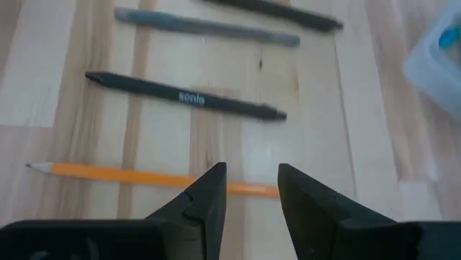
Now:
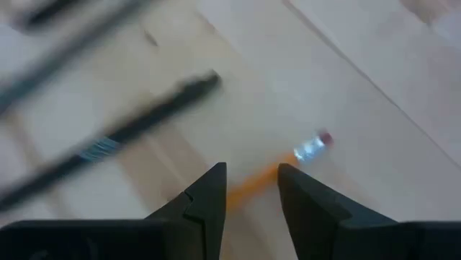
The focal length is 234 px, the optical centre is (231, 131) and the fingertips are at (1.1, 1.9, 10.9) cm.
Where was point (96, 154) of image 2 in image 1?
[187, 100]
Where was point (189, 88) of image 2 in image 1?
[266, 109]
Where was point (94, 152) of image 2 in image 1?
[186, 97]
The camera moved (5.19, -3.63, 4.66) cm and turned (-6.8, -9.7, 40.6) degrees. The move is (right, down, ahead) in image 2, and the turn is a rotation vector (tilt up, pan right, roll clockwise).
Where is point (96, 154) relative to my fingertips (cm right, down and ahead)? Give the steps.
Same point in image 1: (187, 100)
Lens distortion: small
With the camera's turn undone = (187, 100) rotated by (6.8, 9.7, -40.6) degrees = (205, 97)
Disparity in x = 205 − 96 = 109 px
Pixels from centre = 205 − 231 = -26 px
Depth = (focal length × move right − pixels from centre × move ahead) ÷ disparity = (234 × 5.19 − (-26) × 4.66) ÷ 109 = (1214.46 − (-121.16)) ÷ 109 = 1335.62 ÷ 109 = 12.3 cm
Right of the camera = (x − centre x) × depth ÷ focal length = (96 − 231) × 12.3 ÷ 234 = -7.1 cm
Down from the camera = (y − centre y) × depth ÷ focal length = (154 − 131) × 12.3 ÷ 234 = 1.2 cm
Offset = (right, down, depth) − fingertips = (-7.1, 1.2, 12.3) − (1.1, 1.9, 10.9) = (-8.2, -0.7, 1.4) cm
Between the fingers? no
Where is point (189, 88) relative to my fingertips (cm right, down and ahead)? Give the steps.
Same point in image 1: (266, 109)
Lens distortion: small
With the camera's turn undone = (266, 109) rotated by (6.8, 9.7, -40.6) degrees = (272, 49)
Disparity in x = 272 − 189 = 83 px
Pixels from centre = 272 − 231 = 41 px
Depth = (focal length × move right − pixels from centre × move ahead) ÷ disparity = (234 × 5.19 − 41 × 4.66) ÷ 83 = (1214.46 − 191.06) ÷ 83 = 1023.4 ÷ 83 = 12.3 cm
Right of the camera = (x − centre x) × depth ÷ focal length = (189 − 231) × 12.3 ÷ 234 = -2.2 cm
Down from the camera = (y − centre y) × depth ÷ focal length = (88 − 131) × 12.3 ÷ 234 = -2.3 cm
Offset = (right, down, depth) − fingertips = (-2.2, -2.3, 12.3) − (1.1, 1.9, 10.9) = (-3.3, -4.2, 1.4) cm
Between the fingers? no
